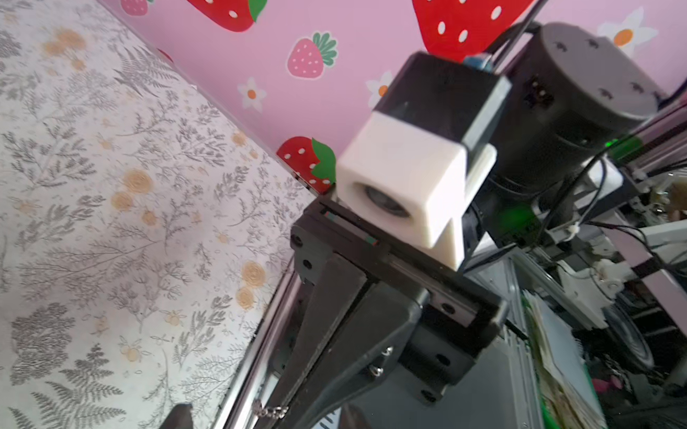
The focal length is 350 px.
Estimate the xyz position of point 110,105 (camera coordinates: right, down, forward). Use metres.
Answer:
(-0.342, -0.150, 0.461)

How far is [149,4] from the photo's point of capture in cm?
61.1

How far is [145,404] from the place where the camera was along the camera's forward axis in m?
0.314

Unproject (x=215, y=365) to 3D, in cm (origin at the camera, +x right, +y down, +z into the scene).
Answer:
(-14.8, 16.3, 38.2)

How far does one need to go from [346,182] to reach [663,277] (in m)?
0.683

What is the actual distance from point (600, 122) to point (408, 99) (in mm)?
111

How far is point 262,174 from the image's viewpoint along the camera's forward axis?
0.602m

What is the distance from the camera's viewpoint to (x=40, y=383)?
0.873 feet

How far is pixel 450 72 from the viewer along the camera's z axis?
0.361ft

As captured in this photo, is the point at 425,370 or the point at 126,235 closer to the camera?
the point at 425,370

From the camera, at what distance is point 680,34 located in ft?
1.738

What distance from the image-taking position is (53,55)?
44.1cm

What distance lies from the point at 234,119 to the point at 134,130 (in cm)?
25.8

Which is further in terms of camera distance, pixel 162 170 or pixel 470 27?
pixel 470 27

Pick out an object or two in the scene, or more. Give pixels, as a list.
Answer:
- necklace (268, 412)

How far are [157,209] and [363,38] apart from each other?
41.0 cm

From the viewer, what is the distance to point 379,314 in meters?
0.147

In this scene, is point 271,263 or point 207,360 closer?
point 207,360
